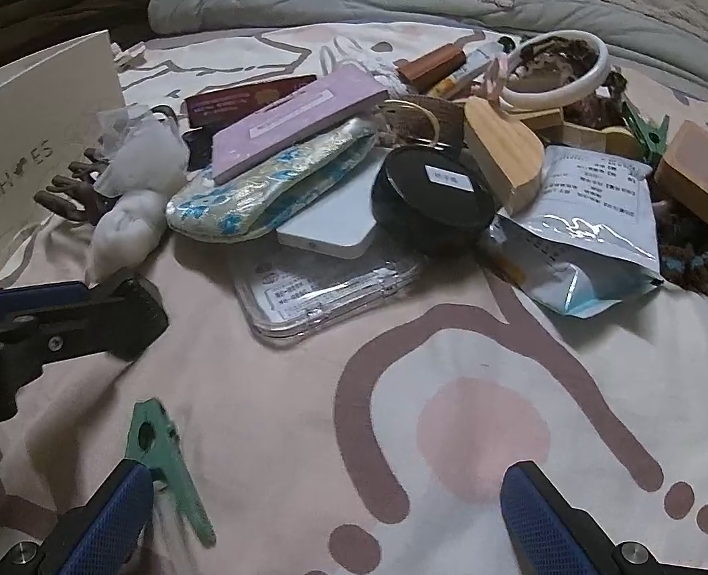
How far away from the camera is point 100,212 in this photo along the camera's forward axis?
19.4 centimetres

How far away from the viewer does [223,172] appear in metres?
0.185

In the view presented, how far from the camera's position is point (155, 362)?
5.49 inches

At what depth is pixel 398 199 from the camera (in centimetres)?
14.6

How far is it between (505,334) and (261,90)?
21.0 centimetres

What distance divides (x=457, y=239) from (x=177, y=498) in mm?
128

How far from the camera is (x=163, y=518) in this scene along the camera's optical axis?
0.313 ft

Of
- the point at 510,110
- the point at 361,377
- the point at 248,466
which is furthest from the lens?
the point at 510,110

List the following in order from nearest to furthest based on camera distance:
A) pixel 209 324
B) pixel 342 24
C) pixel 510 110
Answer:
pixel 209 324 < pixel 510 110 < pixel 342 24

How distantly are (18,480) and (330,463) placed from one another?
11.8 centimetres

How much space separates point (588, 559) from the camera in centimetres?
5.9

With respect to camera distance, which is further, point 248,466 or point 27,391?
point 27,391

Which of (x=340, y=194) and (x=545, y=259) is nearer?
(x=545, y=259)

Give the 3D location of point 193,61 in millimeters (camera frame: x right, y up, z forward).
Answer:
(-207, 313, 471)

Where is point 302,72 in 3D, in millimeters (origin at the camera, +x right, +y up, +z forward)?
(-49, 223, 382)

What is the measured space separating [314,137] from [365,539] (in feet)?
0.538

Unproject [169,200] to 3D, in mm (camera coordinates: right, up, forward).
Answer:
(-91, 46, 189)

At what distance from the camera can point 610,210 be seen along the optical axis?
0.479 feet

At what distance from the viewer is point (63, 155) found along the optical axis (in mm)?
248

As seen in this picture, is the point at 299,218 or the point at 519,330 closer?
the point at 519,330

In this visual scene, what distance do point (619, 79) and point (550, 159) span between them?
0.286ft

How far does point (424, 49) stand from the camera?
0.389 metres

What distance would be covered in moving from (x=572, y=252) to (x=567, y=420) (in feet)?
0.207
